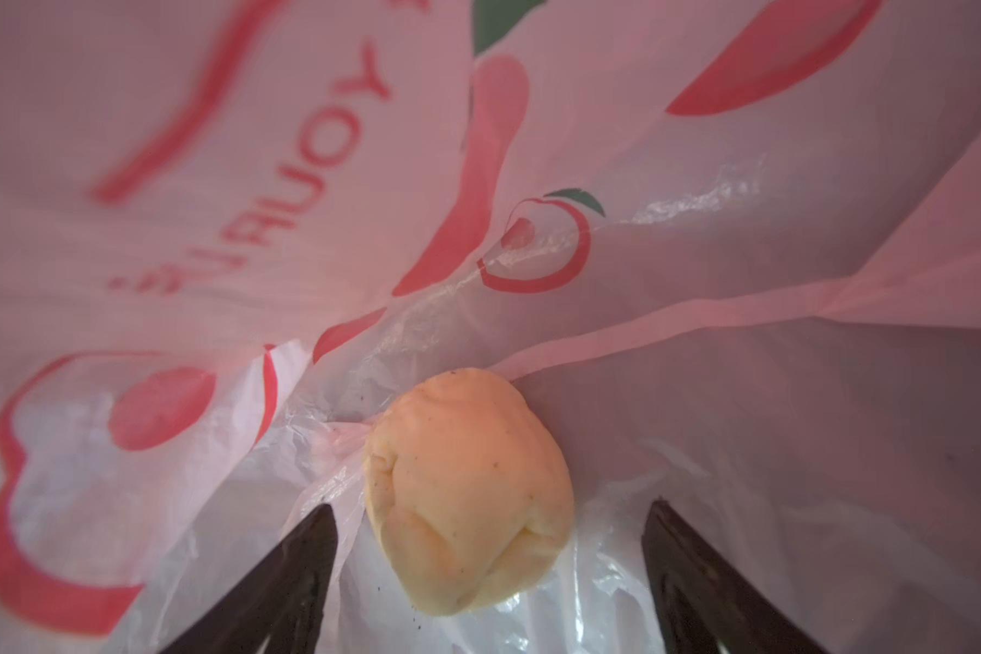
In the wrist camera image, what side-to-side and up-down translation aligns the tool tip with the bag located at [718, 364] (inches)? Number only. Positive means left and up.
(-3.1, 0.7)
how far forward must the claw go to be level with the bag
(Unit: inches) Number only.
1.6
